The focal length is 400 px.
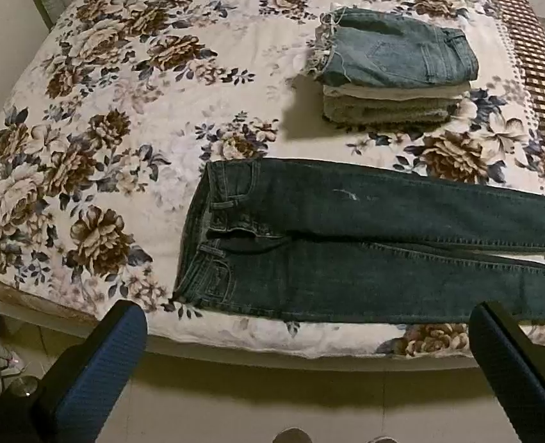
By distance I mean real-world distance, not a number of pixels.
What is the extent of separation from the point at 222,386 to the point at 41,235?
0.605 m

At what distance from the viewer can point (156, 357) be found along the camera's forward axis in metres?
1.065

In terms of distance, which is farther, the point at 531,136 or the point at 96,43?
the point at 96,43

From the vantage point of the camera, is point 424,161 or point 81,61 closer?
point 424,161

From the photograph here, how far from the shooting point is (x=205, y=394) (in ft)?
3.311

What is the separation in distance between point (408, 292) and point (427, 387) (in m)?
0.473

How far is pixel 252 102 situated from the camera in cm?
85.3

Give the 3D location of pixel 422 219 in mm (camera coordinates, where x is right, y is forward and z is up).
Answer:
(271, 678, 0)

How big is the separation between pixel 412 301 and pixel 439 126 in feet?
1.224

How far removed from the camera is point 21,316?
873 mm

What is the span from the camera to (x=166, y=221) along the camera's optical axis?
0.760 m

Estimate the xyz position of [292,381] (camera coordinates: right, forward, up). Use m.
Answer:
(0.049, 0.999, -0.429)

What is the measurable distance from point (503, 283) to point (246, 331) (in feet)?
1.533

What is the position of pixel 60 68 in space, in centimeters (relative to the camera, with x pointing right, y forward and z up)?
(-65.7, 101.3, 44.4)

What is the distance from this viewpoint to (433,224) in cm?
67.3

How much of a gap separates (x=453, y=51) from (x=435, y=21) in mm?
372

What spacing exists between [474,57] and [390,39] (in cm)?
16.7

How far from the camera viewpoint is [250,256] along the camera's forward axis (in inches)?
27.91

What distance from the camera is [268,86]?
872 millimetres

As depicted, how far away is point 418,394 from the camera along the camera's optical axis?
936 mm
